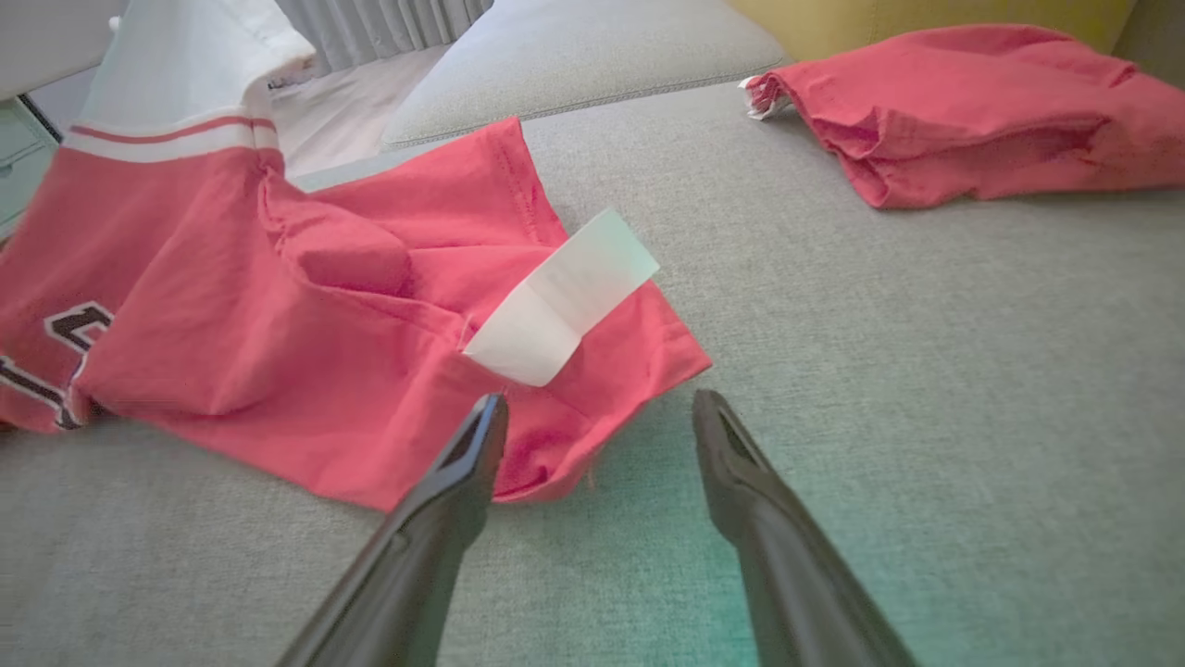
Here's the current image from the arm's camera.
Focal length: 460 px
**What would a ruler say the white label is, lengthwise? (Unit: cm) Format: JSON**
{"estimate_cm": 5.8}

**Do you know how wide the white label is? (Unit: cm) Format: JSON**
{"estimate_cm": 2.4}

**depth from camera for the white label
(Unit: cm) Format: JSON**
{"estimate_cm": 13.5}

